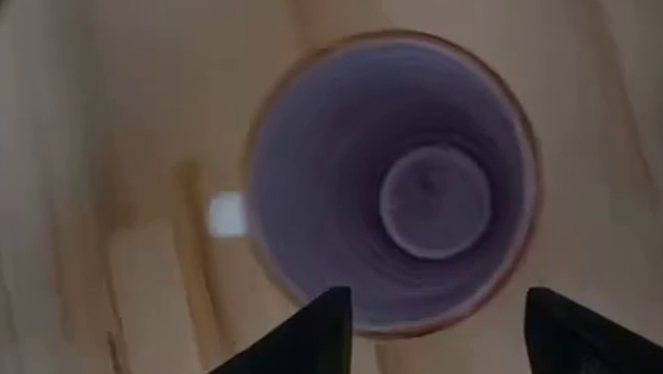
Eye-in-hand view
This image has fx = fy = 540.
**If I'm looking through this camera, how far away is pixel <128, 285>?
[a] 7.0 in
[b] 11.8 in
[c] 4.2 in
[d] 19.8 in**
b

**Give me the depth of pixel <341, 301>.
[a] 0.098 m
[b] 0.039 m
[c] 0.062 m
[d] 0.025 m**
a

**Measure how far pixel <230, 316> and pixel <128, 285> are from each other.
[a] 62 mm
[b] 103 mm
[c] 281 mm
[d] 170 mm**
a

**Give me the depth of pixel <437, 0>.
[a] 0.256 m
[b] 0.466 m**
a

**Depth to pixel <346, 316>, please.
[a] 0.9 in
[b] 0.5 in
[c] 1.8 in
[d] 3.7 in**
d

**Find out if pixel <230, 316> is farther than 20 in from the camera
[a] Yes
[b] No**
b

